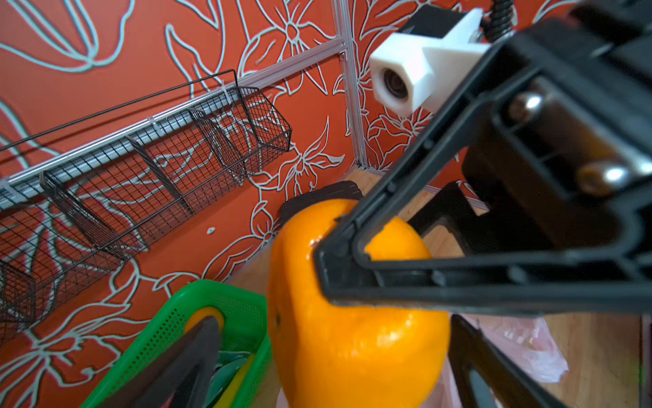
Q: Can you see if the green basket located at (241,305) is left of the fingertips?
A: Yes
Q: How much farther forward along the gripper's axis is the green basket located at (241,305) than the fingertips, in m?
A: That'd be 0.268 meters.
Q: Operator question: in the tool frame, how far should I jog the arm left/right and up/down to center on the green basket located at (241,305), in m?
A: Move 0.181 meters to the left and 0.310 meters down.
